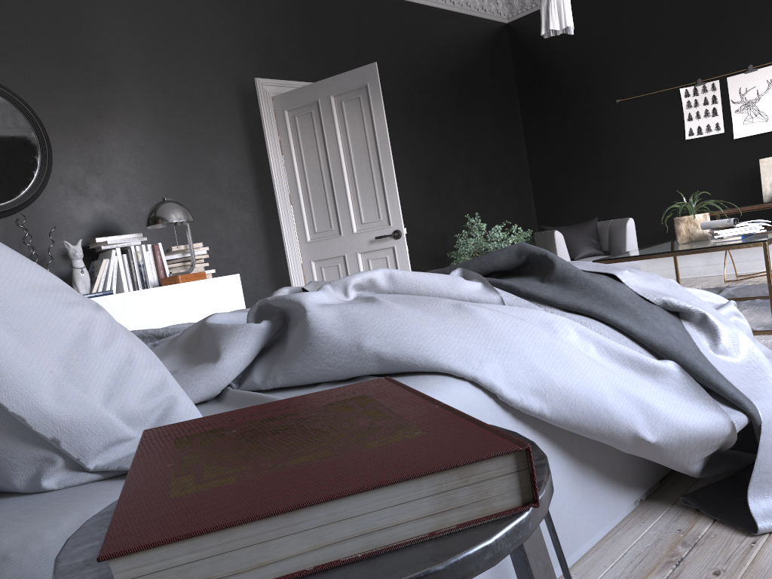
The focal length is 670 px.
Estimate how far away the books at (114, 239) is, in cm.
460.6
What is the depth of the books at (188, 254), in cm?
493.7
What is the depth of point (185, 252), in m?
4.93
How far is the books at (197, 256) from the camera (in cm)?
493.2
